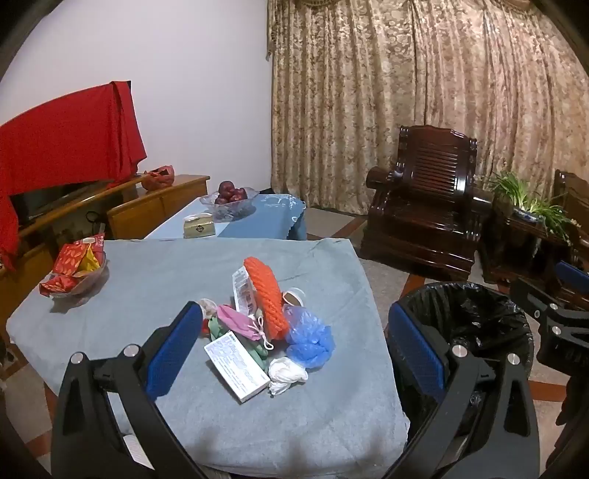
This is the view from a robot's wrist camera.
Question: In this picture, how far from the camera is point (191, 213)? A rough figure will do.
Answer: 1029 millimeters

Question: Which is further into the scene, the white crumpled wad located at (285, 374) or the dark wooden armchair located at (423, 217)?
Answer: the dark wooden armchair

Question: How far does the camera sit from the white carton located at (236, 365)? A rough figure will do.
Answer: 290 millimeters

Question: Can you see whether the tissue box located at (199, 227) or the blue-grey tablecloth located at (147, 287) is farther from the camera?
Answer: the tissue box

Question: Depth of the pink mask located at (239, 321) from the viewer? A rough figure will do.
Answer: 334 millimeters

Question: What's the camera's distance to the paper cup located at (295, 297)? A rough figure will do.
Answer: 380 millimeters

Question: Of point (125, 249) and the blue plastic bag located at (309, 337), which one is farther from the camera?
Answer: point (125, 249)

